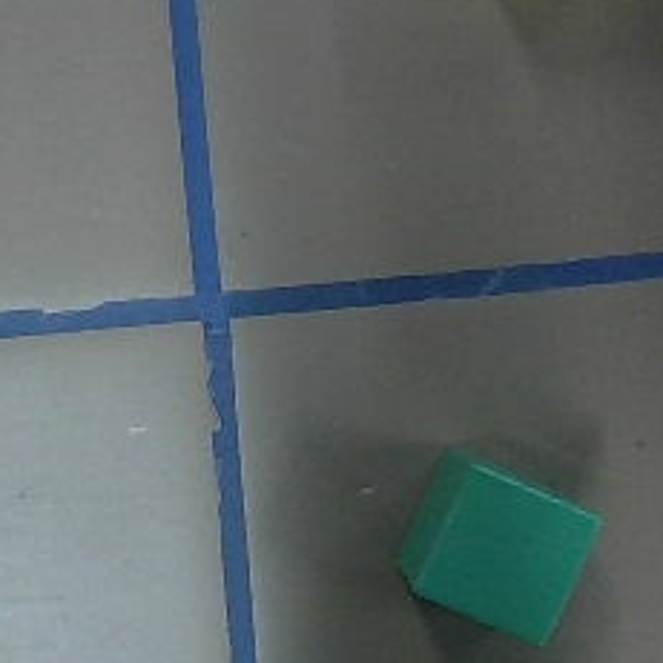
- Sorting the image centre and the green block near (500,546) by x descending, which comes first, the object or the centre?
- The object.
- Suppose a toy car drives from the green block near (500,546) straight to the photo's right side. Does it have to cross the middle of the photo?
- No.
